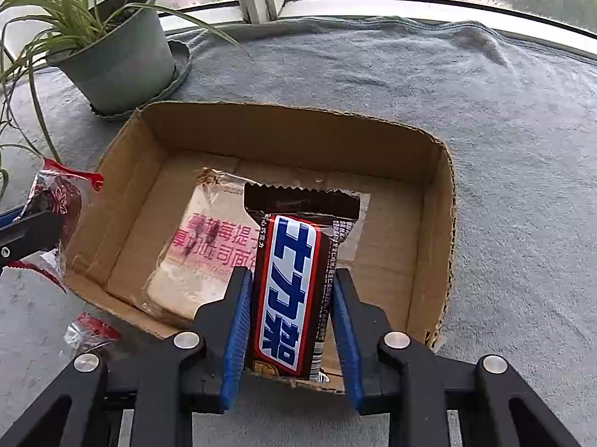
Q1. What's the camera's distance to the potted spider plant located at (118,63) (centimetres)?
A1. 30.4 cm

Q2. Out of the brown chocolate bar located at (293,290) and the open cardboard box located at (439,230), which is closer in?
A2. The brown chocolate bar

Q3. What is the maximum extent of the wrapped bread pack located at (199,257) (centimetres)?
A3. 9.6 cm

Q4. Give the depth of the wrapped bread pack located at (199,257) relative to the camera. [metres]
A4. 0.215 m

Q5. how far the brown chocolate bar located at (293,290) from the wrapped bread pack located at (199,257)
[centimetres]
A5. 12.4 cm

